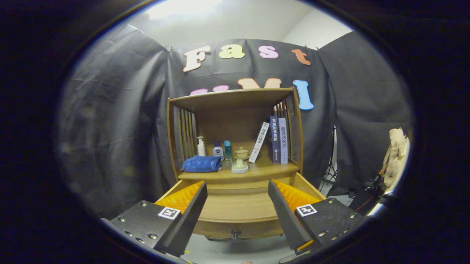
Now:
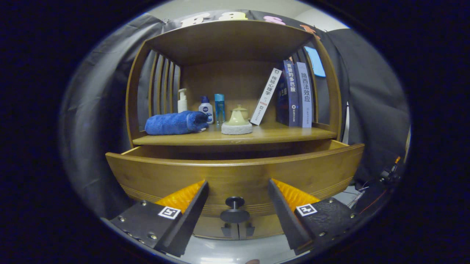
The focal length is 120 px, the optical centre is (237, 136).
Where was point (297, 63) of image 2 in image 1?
[279, 119]
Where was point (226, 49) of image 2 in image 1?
[229, 105]
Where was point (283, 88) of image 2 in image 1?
[270, 137]
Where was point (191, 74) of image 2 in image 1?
[203, 119]
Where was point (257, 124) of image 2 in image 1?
[253, 162]
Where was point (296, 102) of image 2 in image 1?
[277, 147]
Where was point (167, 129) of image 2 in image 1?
[199, 170]
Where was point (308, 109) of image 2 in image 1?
[284, 152]
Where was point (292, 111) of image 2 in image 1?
[275, 153]
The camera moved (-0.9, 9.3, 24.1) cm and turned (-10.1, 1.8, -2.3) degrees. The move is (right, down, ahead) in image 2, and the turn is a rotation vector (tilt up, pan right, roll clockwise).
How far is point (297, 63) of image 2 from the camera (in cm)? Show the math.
In image 1: (279, 119)
Lens distortion: too large to triangulate
Depth ≈ 28.0 cm
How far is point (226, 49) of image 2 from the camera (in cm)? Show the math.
In image 1: (229, 105)
Lens distortion: too large to triangulate
Depth ≈ 36.1 cm
